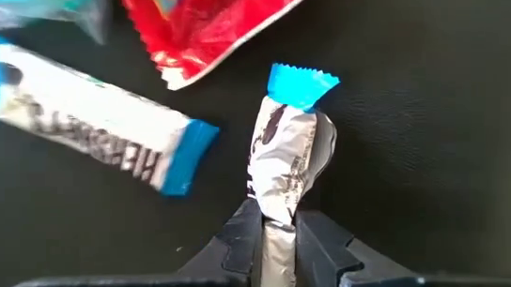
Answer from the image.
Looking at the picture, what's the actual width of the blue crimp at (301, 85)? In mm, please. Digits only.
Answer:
13
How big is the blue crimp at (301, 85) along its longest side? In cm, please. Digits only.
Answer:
1.9
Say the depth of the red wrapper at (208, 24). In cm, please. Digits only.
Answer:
10.0
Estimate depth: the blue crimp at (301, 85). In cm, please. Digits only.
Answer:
9.8
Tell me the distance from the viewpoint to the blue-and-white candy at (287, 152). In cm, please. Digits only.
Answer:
9.5
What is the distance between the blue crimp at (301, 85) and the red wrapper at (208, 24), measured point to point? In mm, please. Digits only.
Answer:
37
